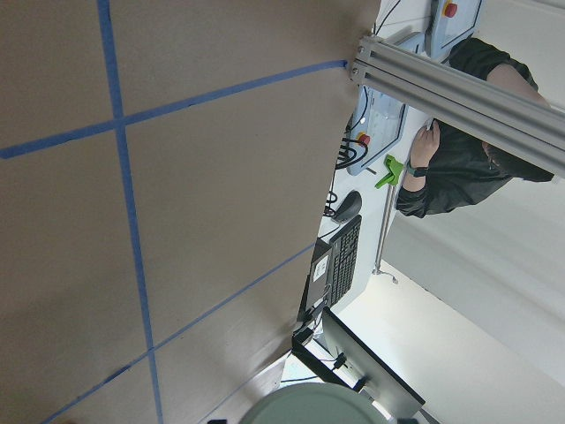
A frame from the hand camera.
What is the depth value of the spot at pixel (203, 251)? 23.3 inches
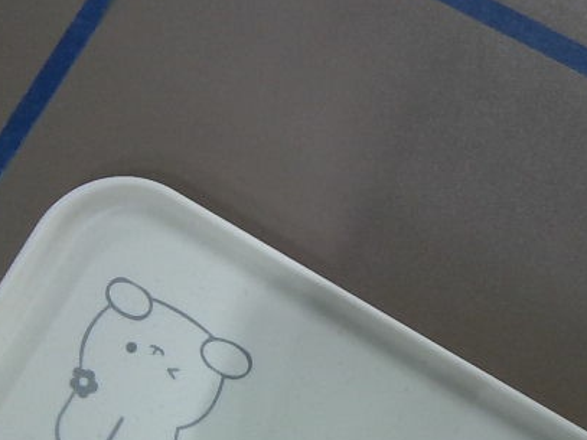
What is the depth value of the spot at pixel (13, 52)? 10.5 inches
